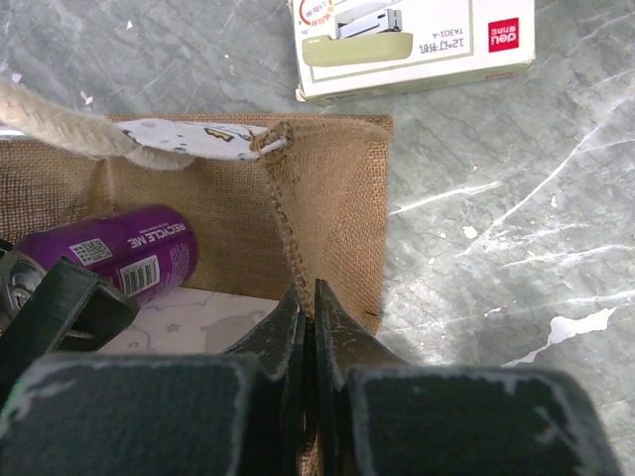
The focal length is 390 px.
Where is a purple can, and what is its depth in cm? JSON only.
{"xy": [142, 248], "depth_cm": 24.1}
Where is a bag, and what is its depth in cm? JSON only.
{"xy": [245, 217], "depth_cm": 27.3}
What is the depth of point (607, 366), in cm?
22.6
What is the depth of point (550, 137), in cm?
20.6
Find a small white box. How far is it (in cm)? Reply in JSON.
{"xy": [362, 49], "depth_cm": 18.9}
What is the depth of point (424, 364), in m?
0.262
